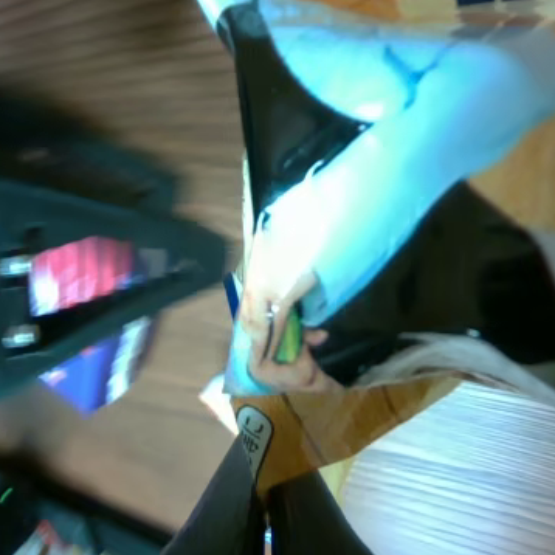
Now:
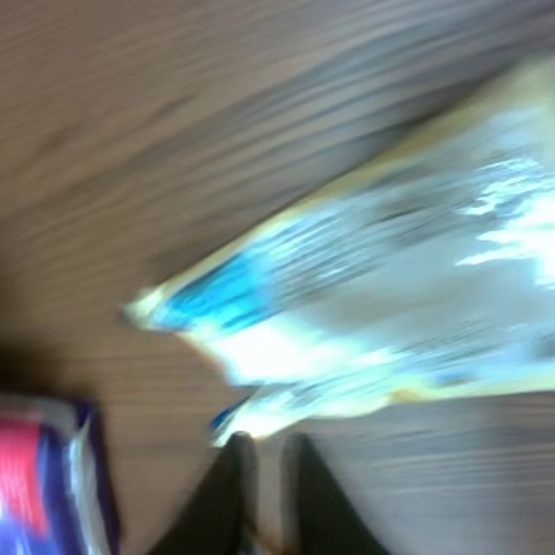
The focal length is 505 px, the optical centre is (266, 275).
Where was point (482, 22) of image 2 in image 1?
out of view
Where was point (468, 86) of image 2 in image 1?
out of view
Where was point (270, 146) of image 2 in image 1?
out of view
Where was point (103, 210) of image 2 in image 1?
out of view
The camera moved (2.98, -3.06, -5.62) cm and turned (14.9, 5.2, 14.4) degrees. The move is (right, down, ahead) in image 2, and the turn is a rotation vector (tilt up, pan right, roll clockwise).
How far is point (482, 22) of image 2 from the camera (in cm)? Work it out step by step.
Match in image 1: out of view, so can't triangulate
Depth by eye ≈ 19.4 cm
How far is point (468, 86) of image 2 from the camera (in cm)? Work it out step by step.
Match in image 1: out of view, so can't triangulate
Depth by eye ≈ 20.3 cm
